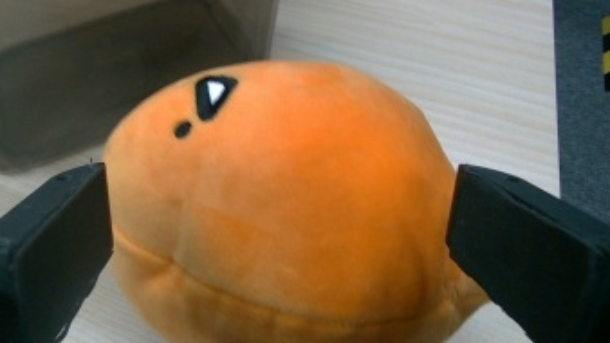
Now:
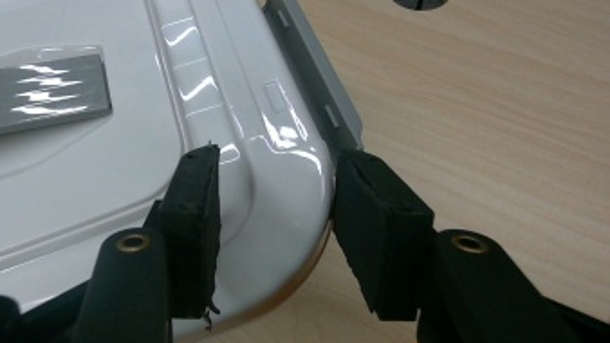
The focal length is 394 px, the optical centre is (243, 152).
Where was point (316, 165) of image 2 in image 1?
out of view
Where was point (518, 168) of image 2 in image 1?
[345, 33]
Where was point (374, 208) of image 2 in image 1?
on the gripper
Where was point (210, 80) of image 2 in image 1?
out of view
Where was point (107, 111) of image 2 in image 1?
out of view
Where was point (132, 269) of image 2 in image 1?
on the gripper
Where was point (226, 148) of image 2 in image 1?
out of view
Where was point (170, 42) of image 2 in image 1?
out of view
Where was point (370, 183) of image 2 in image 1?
on the gripper
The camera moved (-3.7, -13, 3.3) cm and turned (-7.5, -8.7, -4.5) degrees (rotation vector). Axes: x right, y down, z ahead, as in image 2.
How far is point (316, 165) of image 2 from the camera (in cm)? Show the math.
Match in image 1: out of view, so can't triangulate
Depth ≈ 9.4 cm
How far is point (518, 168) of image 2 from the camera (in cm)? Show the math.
Match in image 1: (345, 33)
Lens distortion: small
With the camera's turn undone = (345, 33) rotated by (7.5, 8.7, 4.5) degrees = (432, -23)
Disparity in y = -23 - 168 = -191 px
Pixels from centre = -23 - 152 = -175 px
Depth = (focal length × move down - pixels from centre × move ahead) / disparity = (394 × (-13) - (-175) × 3.3) / (-191) = (-5122 - (-577.5)) / (-191) = -4544.5 / (-191) = 23.8 cm
